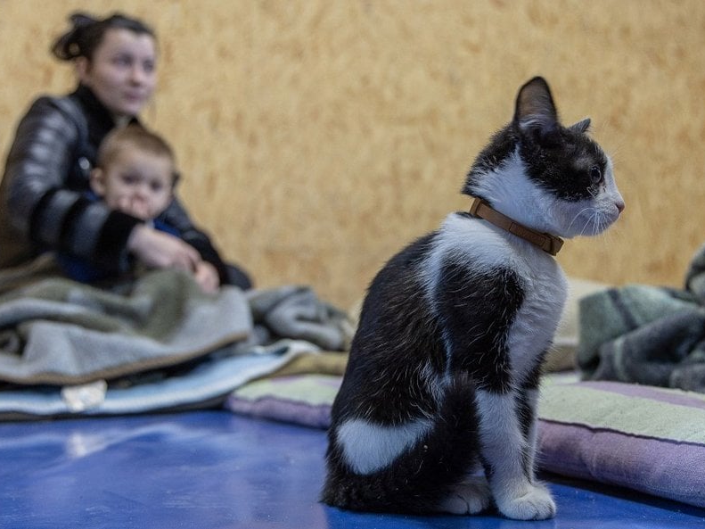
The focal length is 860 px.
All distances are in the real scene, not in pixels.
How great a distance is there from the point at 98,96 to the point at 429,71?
3.77ft

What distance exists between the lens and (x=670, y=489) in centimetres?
92

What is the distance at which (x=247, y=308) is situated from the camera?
1.94 metres

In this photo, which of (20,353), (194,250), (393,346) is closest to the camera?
(393,346)

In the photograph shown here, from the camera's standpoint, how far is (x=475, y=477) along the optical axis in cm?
93

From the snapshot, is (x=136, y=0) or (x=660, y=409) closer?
(x=660, y=409)

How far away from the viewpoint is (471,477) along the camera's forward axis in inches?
36.3

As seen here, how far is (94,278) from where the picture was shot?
1990 mm

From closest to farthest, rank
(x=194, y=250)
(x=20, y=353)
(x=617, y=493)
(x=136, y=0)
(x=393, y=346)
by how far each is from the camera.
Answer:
(x=393, y=346) < (x=617, y=493) < (x=20, y=353) < (x=194, y=250) < (x=136, y=0)

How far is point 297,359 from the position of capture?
1913 mm

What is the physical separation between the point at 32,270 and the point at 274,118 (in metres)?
1.05

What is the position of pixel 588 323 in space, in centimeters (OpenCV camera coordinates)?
(41, 10, 151)

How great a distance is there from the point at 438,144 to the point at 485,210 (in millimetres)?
2068

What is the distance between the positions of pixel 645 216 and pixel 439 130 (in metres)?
0.80

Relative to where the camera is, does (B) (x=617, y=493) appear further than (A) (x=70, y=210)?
No

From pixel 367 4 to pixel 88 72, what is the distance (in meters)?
1.02

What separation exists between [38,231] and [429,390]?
138 cm

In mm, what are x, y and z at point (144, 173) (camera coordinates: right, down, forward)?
(-494, -216, 2058)

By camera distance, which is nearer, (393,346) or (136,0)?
(393,346)

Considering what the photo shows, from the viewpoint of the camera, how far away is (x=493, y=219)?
866mm

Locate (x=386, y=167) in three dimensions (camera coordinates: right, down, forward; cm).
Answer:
(11, -32, 287)

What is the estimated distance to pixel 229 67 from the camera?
275 cm

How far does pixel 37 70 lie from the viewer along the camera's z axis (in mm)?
2595
